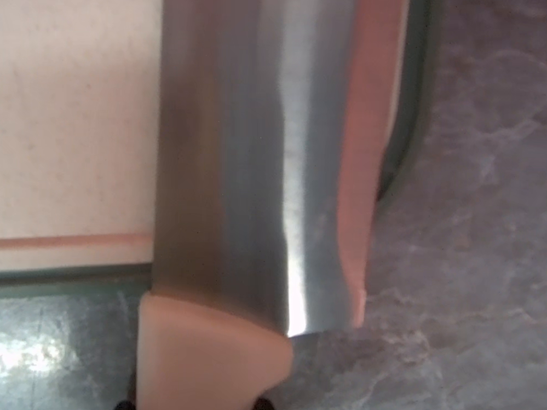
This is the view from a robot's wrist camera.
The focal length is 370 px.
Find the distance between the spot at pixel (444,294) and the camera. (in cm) 11.2 cm
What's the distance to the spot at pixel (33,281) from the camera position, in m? 0.076 m
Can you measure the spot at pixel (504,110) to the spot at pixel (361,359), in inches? 2.7 in
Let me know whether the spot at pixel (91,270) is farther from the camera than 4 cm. yes
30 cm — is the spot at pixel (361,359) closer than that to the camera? yes
